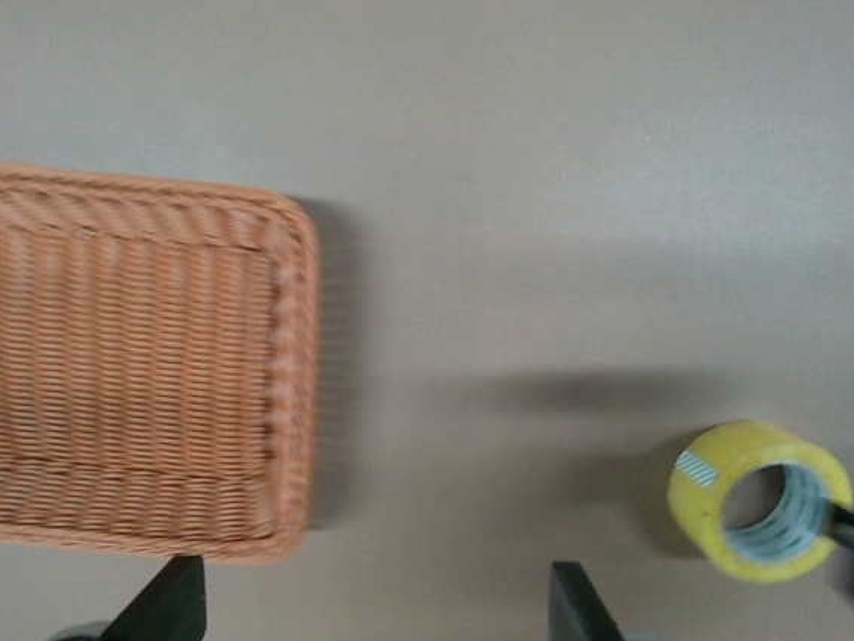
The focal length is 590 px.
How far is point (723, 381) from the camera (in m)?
0.443
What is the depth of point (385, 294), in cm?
42.2
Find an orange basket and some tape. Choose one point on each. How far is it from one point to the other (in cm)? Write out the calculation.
Orange basket: at (123, 322), depth ≈ 41.8 cm
Tape: at (779, 549), depth ≈ 43.4 cm
Difference across the image ≈ 50.9 cm
Depth difference = 43.4 - 41.8 = 1.6 cm
Straight-line distance = sqrt(difference across the image^2 + depth difference^2) = sqrt(50.9^2 + 1.6^2) = 50.9 cm
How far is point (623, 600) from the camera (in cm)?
48.2
